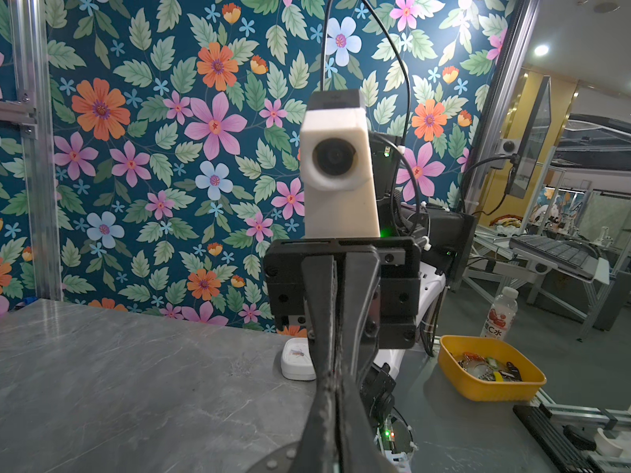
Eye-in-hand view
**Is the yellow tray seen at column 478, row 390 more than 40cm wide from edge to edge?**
no

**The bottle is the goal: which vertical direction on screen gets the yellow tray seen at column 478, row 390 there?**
up

